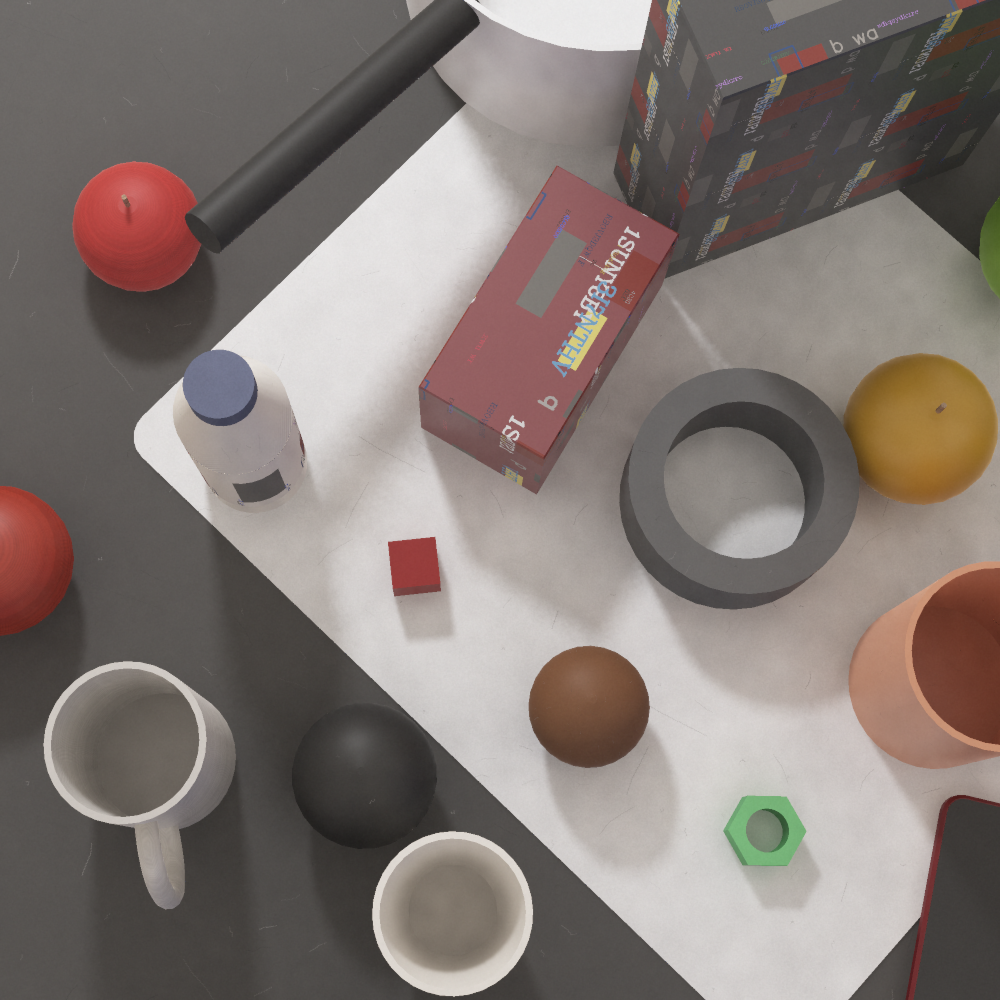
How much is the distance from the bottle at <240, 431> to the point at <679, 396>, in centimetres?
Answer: 21.4 centimeters
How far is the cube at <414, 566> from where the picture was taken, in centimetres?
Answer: 85.5 centimeters
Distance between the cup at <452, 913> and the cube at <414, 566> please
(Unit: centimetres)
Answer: 16.4 centimeters
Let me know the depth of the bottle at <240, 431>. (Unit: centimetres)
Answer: 76.7 centimeters
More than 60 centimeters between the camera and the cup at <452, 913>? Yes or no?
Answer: yes
